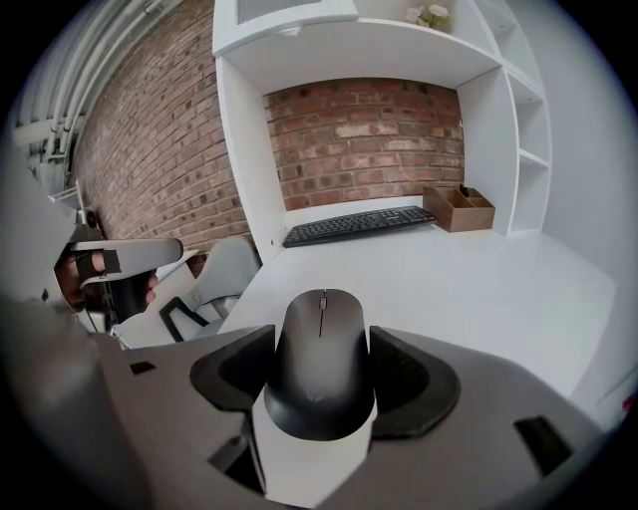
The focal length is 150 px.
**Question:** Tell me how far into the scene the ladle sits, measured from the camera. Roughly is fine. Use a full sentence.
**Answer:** I can't see the ladle here.

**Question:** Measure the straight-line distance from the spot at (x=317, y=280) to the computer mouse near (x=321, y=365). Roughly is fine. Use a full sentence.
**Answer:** The segment joining the spot at (x=317, y=280) and the computer mouse near (x=321, y=365) has a length of 8 inches.

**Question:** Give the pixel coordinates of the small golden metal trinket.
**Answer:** I can't tell, because I don't see any small golden metal trinket.

